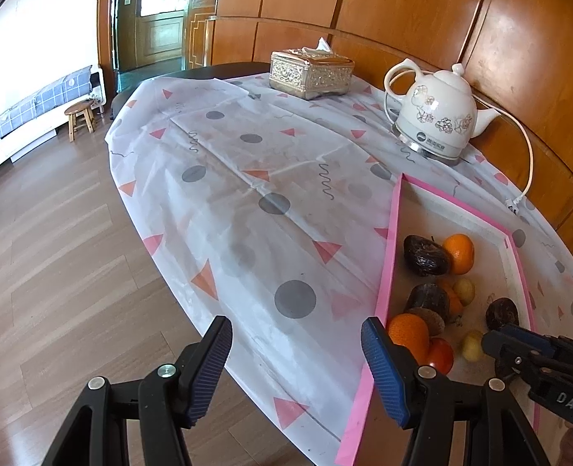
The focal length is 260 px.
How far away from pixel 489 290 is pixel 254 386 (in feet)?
0.86

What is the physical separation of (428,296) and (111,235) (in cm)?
102.8

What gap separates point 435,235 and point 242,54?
107.4 centimetres

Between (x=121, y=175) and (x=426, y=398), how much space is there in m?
0.36

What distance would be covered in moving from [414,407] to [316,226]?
7.46 inches

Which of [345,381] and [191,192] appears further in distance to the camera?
[191,192]

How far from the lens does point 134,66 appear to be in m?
2.71

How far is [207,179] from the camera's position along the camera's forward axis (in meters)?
0.26

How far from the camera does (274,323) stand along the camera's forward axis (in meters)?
0.17

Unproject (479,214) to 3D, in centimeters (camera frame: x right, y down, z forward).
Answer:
(25.3, -3.0, 26.5)

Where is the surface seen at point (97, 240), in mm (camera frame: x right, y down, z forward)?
(-740, 11, 798)

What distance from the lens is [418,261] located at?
0.638ft

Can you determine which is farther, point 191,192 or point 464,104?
point 464,104

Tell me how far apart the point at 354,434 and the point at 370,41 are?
76.8 centimetres

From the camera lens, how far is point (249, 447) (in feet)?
1.52

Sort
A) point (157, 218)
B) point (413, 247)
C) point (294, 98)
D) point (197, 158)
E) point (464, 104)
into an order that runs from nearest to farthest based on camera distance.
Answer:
point (413, 247), point (157, 218), point (197, 158), point (464, 104), point (294, 98)

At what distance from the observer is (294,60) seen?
436mm

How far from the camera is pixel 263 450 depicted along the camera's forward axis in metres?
0.46

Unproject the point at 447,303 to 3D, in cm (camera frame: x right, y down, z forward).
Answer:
(11.9, 5.0, 15.7)

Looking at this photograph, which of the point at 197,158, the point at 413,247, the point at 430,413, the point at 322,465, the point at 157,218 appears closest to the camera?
the point at 430,413

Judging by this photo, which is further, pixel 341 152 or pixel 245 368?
pixel 341 152

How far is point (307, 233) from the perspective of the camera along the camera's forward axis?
0.23 metres

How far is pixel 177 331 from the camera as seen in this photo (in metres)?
0.65
